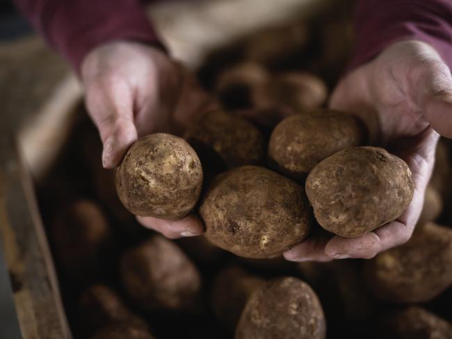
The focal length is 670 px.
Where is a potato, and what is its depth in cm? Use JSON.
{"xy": [255, 212], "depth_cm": 53.5}
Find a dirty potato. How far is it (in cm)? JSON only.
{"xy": [359, 189], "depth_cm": 50.7}
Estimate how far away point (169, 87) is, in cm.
72.8
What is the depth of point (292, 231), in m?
0.537
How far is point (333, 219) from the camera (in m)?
0.514
